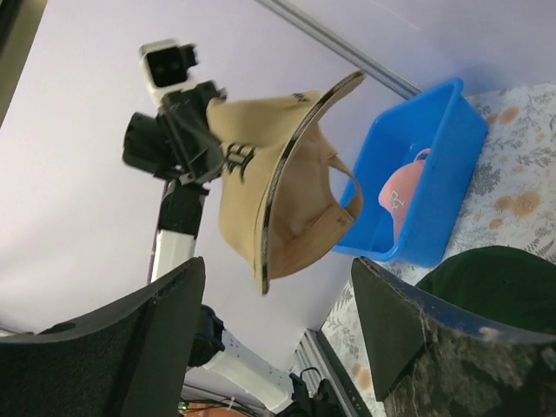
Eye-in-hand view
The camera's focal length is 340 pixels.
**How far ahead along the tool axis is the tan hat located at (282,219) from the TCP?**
About 5.1 in along the axis.

